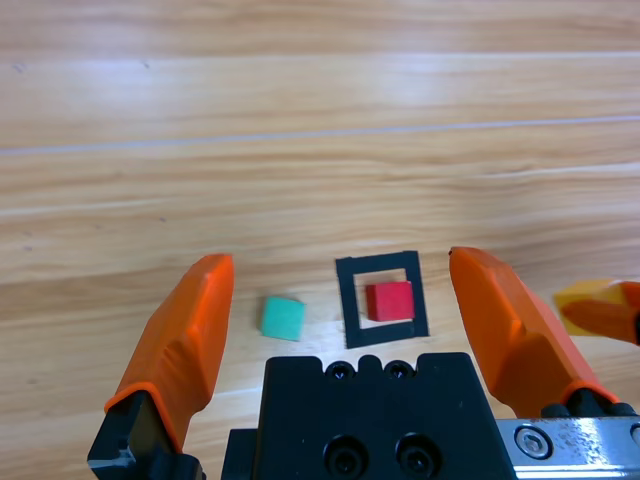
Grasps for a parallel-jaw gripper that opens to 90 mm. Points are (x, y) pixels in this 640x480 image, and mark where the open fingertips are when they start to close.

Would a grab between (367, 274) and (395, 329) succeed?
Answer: Yes

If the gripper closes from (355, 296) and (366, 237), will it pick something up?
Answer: No

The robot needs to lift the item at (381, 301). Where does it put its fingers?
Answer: [[380, 331], [391, 271]]

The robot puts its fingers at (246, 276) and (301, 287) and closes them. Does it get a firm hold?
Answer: No

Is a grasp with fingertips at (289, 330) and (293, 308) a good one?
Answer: No

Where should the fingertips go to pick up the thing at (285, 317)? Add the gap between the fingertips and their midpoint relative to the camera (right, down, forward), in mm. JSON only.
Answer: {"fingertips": [[253, 313], [309, 321]], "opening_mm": 62, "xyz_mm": [-41, 81, 430]}

